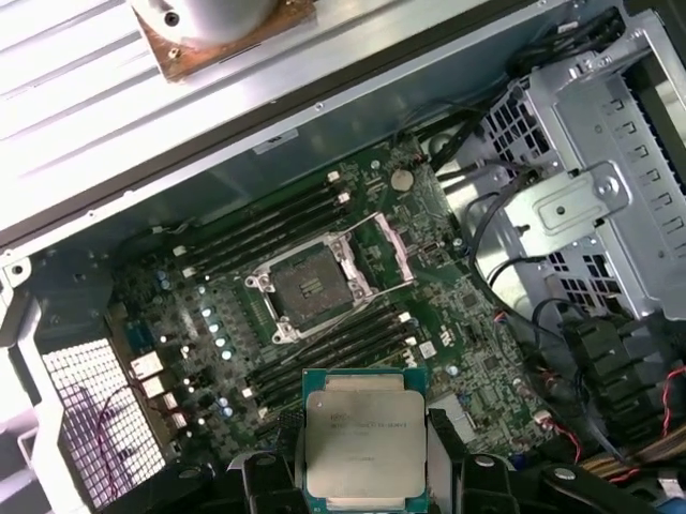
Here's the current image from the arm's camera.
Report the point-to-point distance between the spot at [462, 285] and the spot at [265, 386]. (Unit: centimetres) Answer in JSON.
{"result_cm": 19.6}

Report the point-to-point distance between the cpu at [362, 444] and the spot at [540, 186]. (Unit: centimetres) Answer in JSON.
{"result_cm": 23.3}

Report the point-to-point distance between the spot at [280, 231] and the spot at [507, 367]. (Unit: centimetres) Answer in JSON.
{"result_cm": 23.6}

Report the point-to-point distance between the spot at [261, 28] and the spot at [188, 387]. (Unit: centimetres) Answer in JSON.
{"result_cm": 33.6}

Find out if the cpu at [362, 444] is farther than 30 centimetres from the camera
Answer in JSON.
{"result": false}

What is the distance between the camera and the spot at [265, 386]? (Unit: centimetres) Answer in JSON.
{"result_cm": 37.2}

